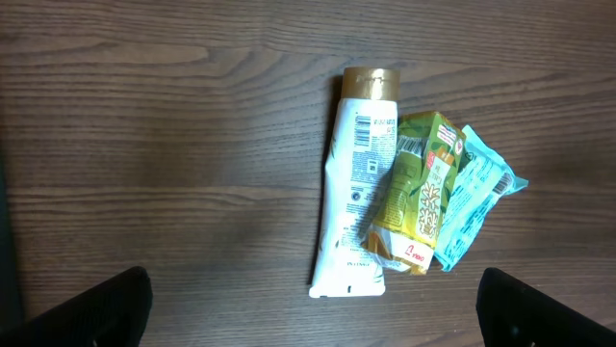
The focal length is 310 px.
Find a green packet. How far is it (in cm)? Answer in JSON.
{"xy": [405, 226], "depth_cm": 24.3}
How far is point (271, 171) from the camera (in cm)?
29.1
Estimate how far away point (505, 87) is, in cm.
32.5
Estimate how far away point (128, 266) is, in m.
0.277
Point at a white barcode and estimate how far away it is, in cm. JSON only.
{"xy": [362, 120], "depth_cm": 25.7}
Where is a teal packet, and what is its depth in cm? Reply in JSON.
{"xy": [486, 179], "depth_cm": 29.3}
